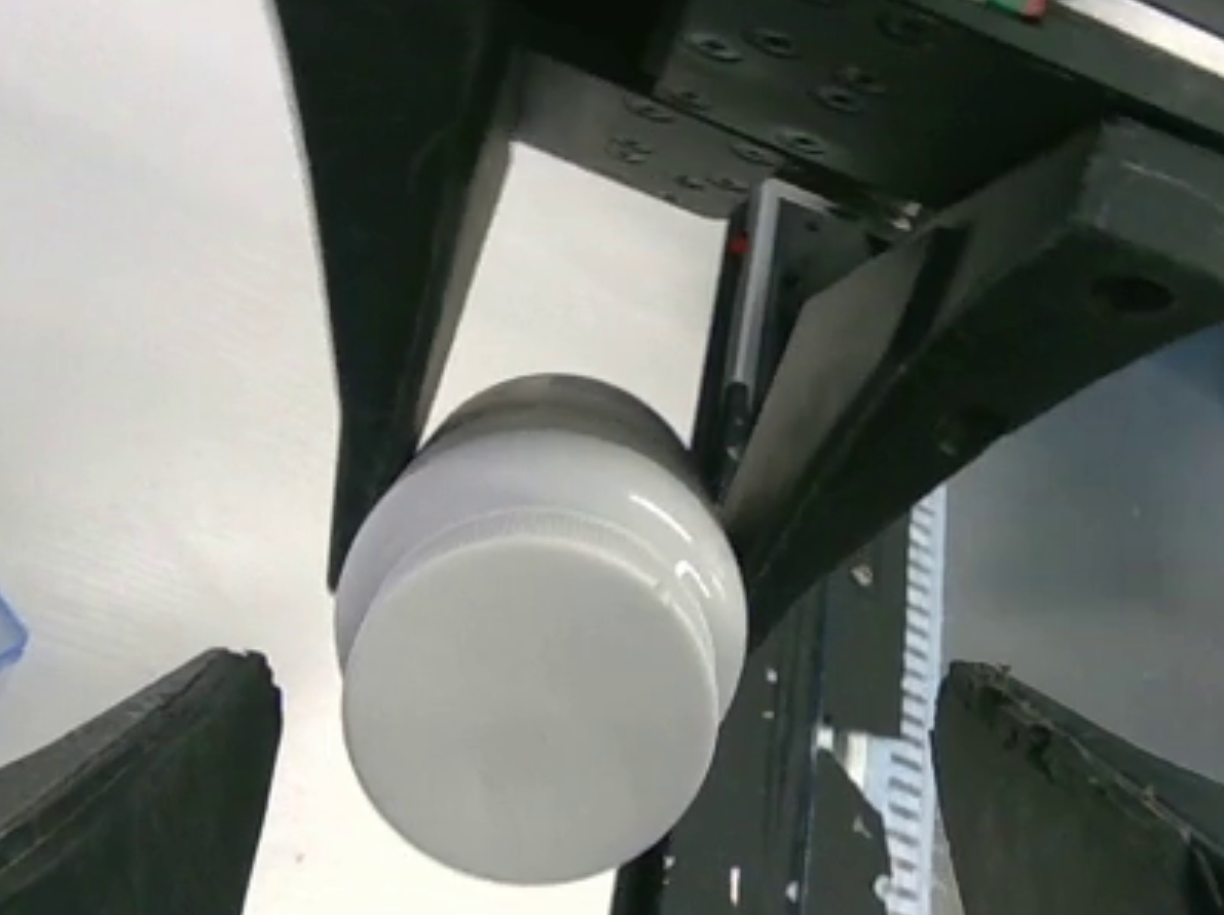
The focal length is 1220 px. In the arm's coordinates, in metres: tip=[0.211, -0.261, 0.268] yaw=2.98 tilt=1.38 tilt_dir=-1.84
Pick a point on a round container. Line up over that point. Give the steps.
Round container: at (541, 586)
Spot straight below the gripper: (601, 678)
Gap right in the image ~ -0.020 m
Gap up in the image ~ -0.001 m
Image right, in the arm's axes = (cos(yaw), sin(yaw)) = (cos(2.98), sin(2.98)) = (-0.987, 0.161)
Image up, in the arm's axes = (-sin(yaw), cos(yaw)) = (-0.161, -0.987)
Move = gap right * image right + gap up * image up = -0.020 * (-0.987, 0.161) + (-0.001) * (-0.161, -0.987) = (0.020, -0.002) m
Goal = tip + move = (0.211, -0.261) + (0.020, -0.002) = (0.231, -0.263) m
Distance to move = sqrt(0.020**2 + (-0.002)**2) = 0.02010 m
Lined up already (within 0.02 m)? 0.02010 >= 0.02, so no
